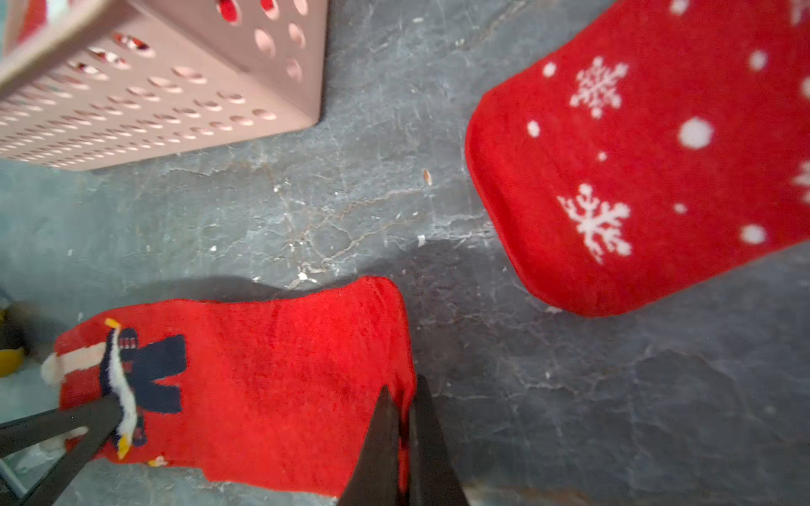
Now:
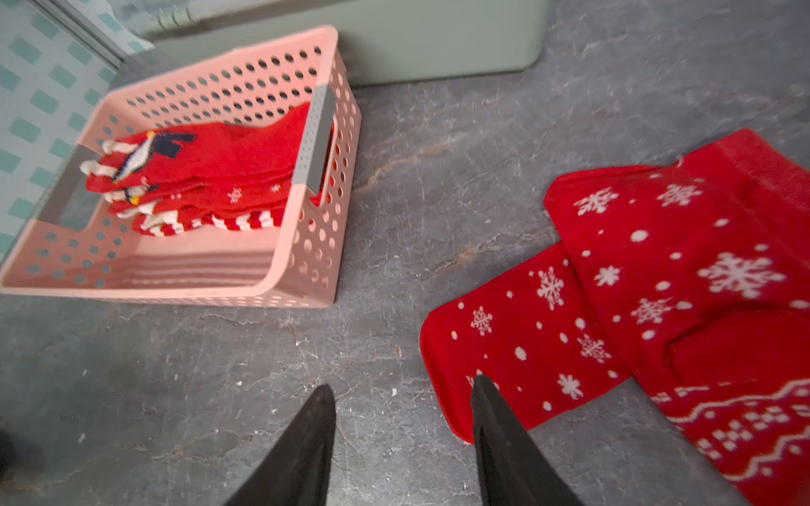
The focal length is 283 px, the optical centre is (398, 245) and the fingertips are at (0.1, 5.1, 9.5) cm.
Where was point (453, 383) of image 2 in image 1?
[530, 214]
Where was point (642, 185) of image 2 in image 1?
out of view
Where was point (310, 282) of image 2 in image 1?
[256, 52]
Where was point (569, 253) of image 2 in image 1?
out of view
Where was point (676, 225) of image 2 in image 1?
out of view
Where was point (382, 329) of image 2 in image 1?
[398, 147]
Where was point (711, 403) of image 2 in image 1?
out of view
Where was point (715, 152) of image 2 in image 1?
out of view
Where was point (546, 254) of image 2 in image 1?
out of view
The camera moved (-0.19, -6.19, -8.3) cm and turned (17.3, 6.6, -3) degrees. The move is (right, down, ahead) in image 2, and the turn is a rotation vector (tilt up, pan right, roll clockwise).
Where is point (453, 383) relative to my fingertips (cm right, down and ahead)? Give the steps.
In image 1: (530, 214)
Lens distortion: small, but non-square pixels can throw off triangulation
Depth ≈ 18.7 cm
Right of the camera ≈ 3.6 cm
Down from the camera ≈ 8.5 cm
From the fingertips = (right, down, depth) − fingertips = (3.6, 8.5, 18.7) − (0.1, 5.1, 9.5) = (3.5, 3.4, 9.2) cm
Between the fingers? no
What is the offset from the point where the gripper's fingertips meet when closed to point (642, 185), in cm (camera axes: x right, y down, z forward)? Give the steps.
In image 1: out of view, so can't triangulate
Depth ≈ 17.8 cm
Right of the camera ≈ 15.4 cm
Down from the camera ≈ -3.5 cm
From the fingertips = (right, down, depth) − fingertips = (15.4, -3.5, 17.8) − (0.1, 5.1, 9.5) = (15.3, -8.6, 8.3) cm
Between the fingers? no
